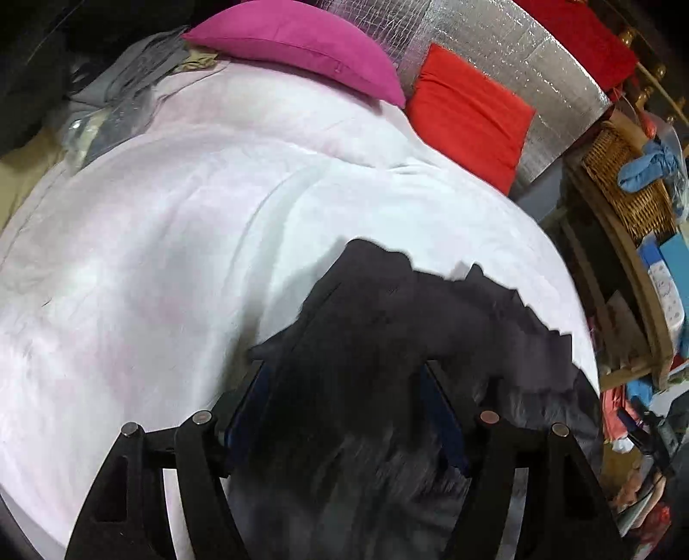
Of the surface at (408, 210) and the surface at (318, 508), the camera is closer to the surface at (318, 508).
The surface at (374, 230) is at a depth of 31.7 cm.
As far as I can tell, the surface at (261, 182) is 29.0 cm from the camera.
Given the surface at (308, 410) and the surface at (138, 247), the farther one from the lens is the surface at (138, 247).
The distance between the lens and the surface at (396, 262) is 25.6 cm.
